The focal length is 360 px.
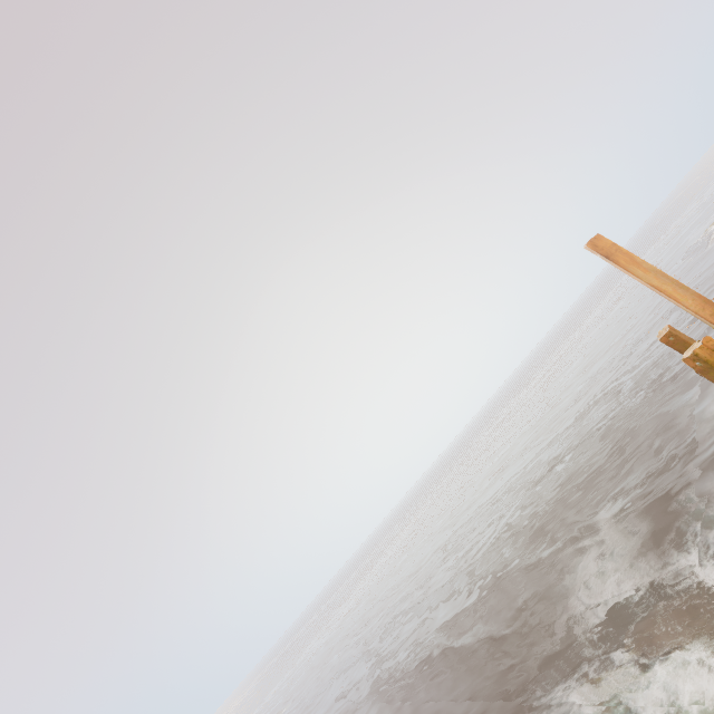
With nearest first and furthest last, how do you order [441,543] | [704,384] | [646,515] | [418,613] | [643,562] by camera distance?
[643,562] → [646,515] → [704,384] → [418,613] → [441,543]

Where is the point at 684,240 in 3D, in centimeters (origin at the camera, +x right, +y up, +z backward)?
(4388, 1562, -4784)

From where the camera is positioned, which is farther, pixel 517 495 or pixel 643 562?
pixel 517 495

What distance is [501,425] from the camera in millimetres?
74000

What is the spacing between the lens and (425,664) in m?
16.3

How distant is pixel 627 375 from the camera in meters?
23.3

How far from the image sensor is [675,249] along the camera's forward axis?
48750 mm

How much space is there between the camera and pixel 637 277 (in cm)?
669

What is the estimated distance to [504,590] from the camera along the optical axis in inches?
591

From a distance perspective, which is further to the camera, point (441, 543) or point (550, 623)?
point (441, 543)

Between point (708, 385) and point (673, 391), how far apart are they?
242 centimetres

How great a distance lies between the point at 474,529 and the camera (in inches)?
1077

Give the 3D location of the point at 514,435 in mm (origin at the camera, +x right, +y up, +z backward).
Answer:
(20589, -10258, -46562)

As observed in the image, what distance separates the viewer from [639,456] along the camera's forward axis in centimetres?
1370

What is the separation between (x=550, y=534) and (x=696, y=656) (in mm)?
10174

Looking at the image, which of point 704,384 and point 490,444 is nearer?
point 704,384

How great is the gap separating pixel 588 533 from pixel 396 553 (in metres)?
56.2

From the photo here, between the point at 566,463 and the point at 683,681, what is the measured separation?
16340 mm

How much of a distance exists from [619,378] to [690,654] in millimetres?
22316

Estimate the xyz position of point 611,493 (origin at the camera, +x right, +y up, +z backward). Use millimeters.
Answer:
(9573, -5132, -13406)

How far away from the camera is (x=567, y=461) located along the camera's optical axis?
2067 centimetres

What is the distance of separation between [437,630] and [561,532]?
8.70 meters

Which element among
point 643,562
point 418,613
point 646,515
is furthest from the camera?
point 418,613
